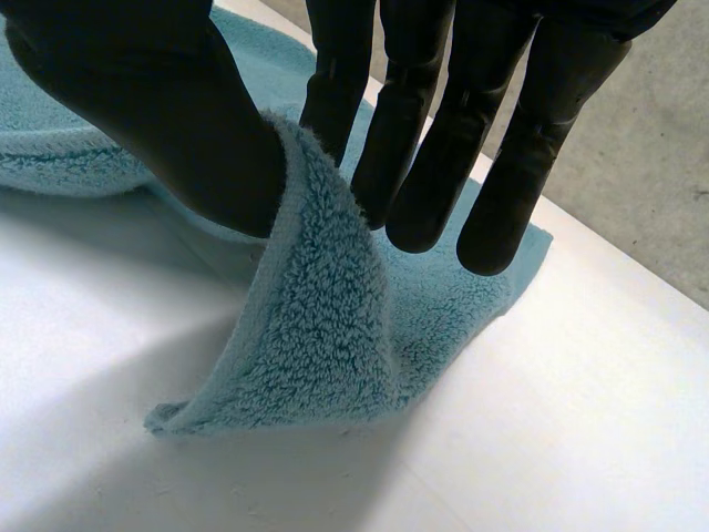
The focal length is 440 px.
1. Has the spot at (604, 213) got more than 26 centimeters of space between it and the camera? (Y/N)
Y
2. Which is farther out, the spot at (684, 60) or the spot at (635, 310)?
The spot at (684, 60)
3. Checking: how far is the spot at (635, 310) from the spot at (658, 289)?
About 12.9 centimeters
